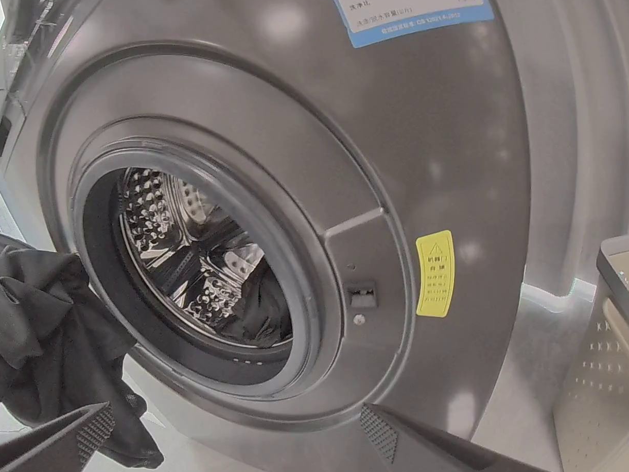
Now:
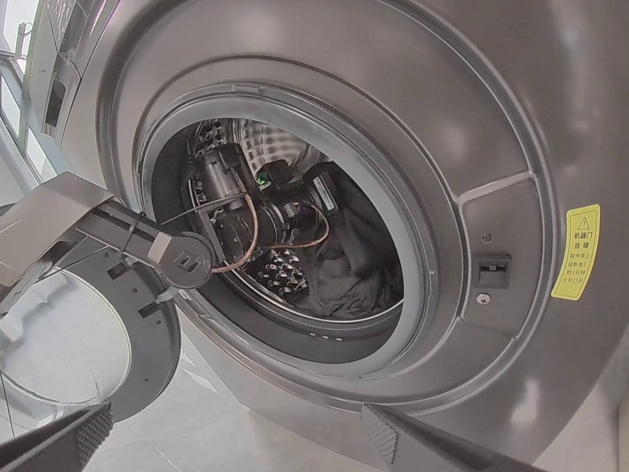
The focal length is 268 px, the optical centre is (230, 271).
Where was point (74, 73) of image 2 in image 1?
[20, 112]
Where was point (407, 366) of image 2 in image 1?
[311, 384]
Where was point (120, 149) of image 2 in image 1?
[57, 184]
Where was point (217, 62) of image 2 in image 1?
[133, 119]
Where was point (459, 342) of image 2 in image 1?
[349, 359]
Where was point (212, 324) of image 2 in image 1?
[144, 353]
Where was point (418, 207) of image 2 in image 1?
[290, 243]
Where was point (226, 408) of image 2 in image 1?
[165, 438]
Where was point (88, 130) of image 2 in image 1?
[29, 165]
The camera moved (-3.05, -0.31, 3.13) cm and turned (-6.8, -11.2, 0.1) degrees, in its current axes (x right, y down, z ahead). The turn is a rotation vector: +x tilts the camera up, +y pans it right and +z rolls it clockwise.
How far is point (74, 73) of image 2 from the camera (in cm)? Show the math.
Same point in image 1: (20, 112)
Lens distortion: too large to triangulate
Estimated depth: about 21.2 cm
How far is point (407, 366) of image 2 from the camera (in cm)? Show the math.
Same point in image 1: (311, 384)
Lens distortion: too large to triangulate
Estimated depth: about 19.9 cm
